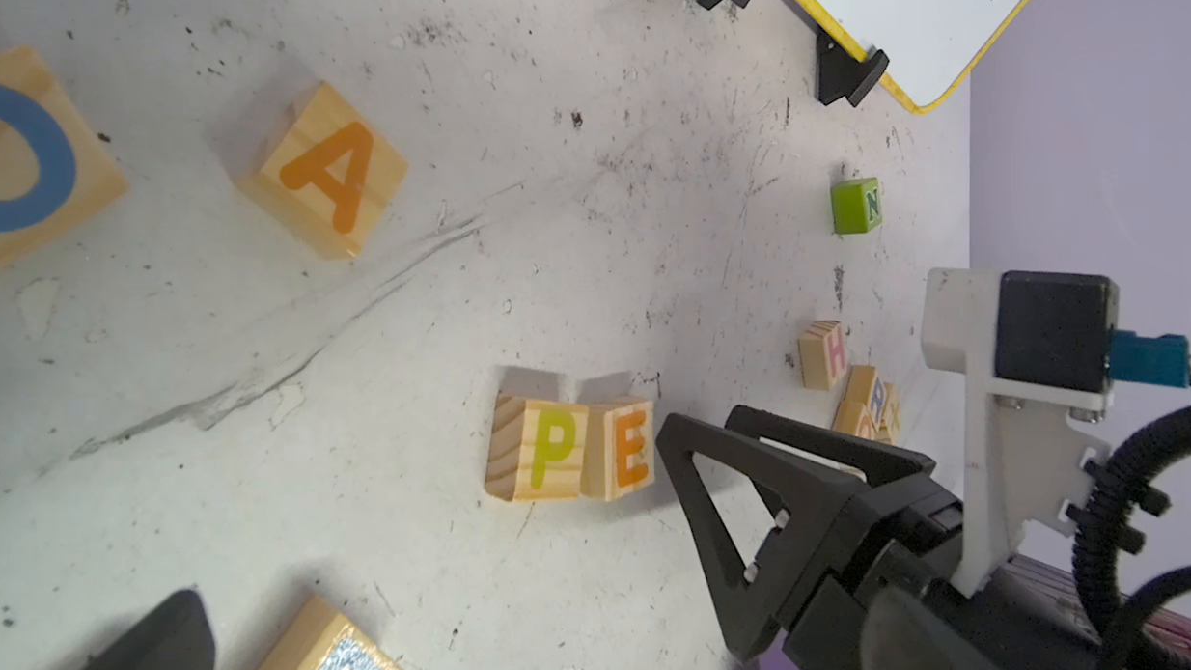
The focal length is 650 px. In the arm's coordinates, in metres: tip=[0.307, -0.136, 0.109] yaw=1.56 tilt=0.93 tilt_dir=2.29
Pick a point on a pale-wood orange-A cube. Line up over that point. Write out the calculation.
Pale-wood orange-A cube: pixel (326, 170)
Going straight down, the gripper lands at: (277, 505)
Gap right in the picture ≈ 0.001 m
Gap up in the picture ≈ 0.076 m
Picture right, in the arm's axes = (cos(yaw), sin(yaw)) = (cos(1.56), sin(1.56)) = (0.011, 1.000)
Picture up, in the arm's axes = (-sin(yaw), cos(yaw)) = (-1.000, 0.011)
Move = gap right × picture right + gap up × picture up = 0.001 × (0.011, 1.000) + 0.076 × (-1.000, 0.011) = (-0.076, 0.002) m
Goal = tip + move = (0.307, -0.136) + (-0.076, 0.002) = (0.231, -0.134) m
Distance to move = √((-0.076)² + 0.002²) = 0.076 m
Lined up already (within 0.02 m)? 0.076 ≥ 0.02, so no
